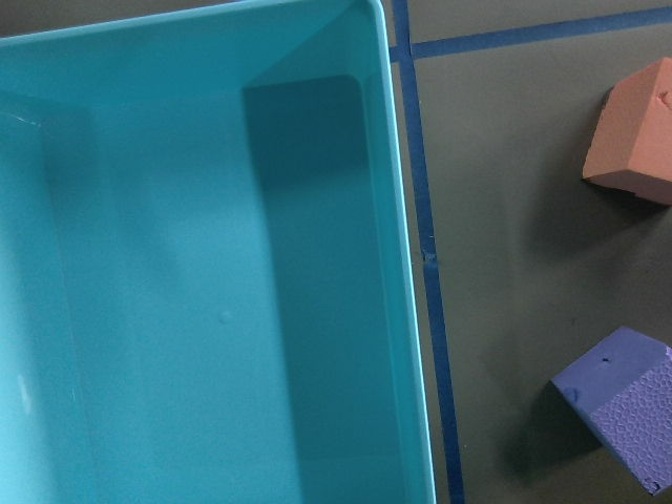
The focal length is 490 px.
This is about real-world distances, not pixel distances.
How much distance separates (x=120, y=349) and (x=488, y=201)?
10.68 inches

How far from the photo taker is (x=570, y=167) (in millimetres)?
315

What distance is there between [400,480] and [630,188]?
243 millimetres

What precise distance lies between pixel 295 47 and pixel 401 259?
13.5 cm

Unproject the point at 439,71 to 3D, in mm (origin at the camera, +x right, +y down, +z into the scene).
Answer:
(66, -118, 315)

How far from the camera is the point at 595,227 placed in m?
0.318

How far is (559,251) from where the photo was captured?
0.320 metres

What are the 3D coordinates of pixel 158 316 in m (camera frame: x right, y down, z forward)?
(-0.123, 0.043, 0.338)

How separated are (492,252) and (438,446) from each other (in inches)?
5.45

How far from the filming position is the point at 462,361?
330mm

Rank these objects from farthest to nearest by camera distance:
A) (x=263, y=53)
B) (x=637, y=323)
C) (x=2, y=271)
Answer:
(x=637, y=323)
(x=2, y=271)
(x=263, y=53)

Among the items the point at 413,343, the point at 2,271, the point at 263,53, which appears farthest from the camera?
the point at 2,271

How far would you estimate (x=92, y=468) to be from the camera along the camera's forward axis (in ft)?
1.146

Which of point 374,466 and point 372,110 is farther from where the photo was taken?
point 374,466

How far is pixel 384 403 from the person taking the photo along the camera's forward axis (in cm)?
33.5

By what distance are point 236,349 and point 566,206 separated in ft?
0.785

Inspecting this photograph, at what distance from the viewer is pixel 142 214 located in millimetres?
332

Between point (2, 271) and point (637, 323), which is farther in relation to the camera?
point (637, 323)

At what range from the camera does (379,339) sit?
0.331 meters

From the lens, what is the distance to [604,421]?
27.7 cm

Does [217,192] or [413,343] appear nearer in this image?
[413,343]

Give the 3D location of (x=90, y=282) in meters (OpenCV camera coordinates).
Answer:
(-0.170, 0.019, 0.338)

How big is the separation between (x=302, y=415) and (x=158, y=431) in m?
0.104
